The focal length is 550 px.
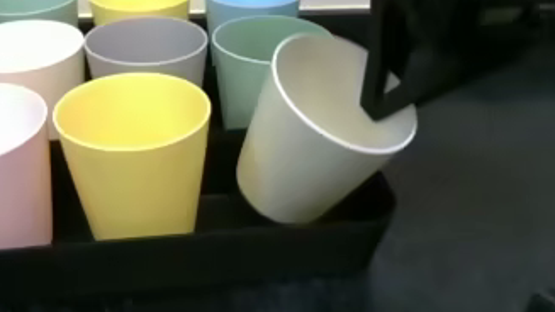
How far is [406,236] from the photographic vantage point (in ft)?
1.16

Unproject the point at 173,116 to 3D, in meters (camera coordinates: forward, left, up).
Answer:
(0.315, 0.060, 0.023)

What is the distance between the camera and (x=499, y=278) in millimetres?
326

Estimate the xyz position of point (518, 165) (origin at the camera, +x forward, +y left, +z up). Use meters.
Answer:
(0.435, -0.182, -0.007)

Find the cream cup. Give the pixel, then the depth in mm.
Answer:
(318,148), 262 mm

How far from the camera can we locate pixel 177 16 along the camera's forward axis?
1.482ft

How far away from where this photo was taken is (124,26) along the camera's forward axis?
397mm

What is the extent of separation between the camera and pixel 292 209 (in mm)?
303

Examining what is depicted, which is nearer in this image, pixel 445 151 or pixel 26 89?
pixel 26 89

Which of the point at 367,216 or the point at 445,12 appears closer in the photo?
the point at 445,12

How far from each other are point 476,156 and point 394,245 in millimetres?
138

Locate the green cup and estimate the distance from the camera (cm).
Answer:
(26,2), 42.8 cm

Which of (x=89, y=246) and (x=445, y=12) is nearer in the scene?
(x=445, y=12)

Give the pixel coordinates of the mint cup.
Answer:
[248, 56]

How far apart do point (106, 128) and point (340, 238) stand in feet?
0.48

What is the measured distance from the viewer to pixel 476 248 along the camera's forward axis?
347 mm

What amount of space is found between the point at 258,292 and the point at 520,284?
14.8cm

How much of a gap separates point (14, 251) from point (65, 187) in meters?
0.09

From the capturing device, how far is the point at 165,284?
0.959 feet

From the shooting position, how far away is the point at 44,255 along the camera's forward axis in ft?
0.85
